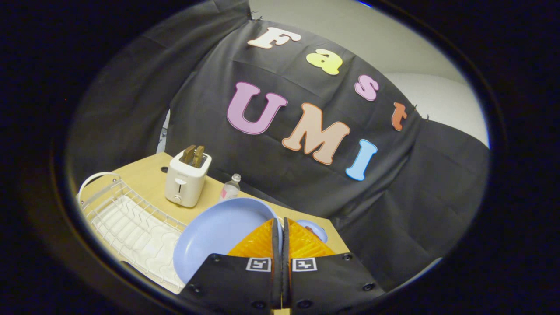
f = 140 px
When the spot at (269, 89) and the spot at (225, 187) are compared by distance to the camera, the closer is the spot at (225, 187).
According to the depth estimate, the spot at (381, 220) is 77 centimetres from the camera.
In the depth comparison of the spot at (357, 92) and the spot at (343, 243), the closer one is the spot at (343, 243).
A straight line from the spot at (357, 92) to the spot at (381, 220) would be 102 centimetres long.
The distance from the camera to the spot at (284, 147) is 77 centimetres.
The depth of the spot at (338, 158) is 80 centimetres.
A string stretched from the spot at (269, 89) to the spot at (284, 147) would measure 38 centimetres.
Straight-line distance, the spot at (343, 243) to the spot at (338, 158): 55 centimetres.
